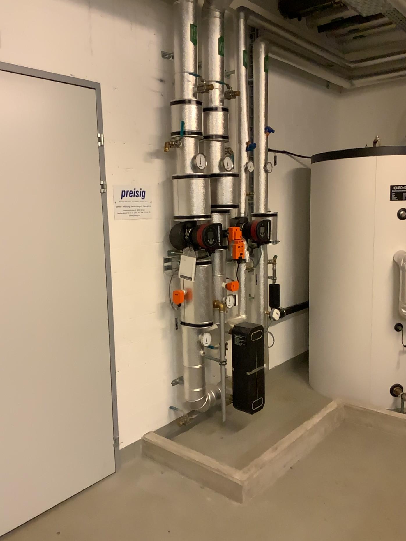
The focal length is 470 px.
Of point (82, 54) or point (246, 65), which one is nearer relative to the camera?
point (82, 54)

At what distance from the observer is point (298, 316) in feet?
14.2

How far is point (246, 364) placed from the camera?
313cm

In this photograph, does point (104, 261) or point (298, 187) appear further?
point (298, 187)

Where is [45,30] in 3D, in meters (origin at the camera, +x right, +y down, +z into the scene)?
(-0.77, -1.17, 2.27)

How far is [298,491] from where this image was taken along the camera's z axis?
2.56 meters

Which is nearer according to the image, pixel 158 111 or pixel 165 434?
pixel 158 111

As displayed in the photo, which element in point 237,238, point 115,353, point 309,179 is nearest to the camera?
point 115,353

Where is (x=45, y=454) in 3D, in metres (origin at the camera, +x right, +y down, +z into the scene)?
(-0.82, 0.96, 2.43)

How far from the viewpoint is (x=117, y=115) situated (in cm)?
263

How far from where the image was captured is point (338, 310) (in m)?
3.64

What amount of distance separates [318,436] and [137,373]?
127 cm

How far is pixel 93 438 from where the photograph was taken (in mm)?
2681

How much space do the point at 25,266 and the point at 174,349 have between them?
1.27 m

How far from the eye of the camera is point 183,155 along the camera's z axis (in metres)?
2.83

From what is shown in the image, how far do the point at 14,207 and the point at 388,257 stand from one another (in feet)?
8.43

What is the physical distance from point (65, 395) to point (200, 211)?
138 centimetres

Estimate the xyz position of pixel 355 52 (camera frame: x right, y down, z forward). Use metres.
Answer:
(1.40, -2.00, 4.25)

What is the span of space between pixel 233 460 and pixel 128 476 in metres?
0.64

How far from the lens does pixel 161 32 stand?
2833 mm

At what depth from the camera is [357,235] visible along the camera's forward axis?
347 centimetres

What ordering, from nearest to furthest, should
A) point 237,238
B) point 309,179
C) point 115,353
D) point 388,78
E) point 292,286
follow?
1. point 115,353
2. point 237,238
3. point 309,179
4. point 292,286
5. point 388,78

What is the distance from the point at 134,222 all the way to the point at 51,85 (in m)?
0.88
